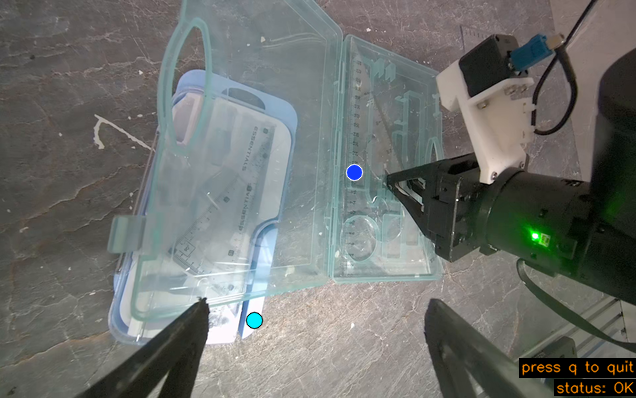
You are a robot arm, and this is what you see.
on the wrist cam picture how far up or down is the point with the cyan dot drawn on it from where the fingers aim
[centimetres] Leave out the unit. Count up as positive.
-8.8
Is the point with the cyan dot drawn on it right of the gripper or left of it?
left
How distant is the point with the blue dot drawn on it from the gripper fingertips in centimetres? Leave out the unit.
17.7
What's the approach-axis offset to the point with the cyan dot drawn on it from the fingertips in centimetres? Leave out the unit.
5.9
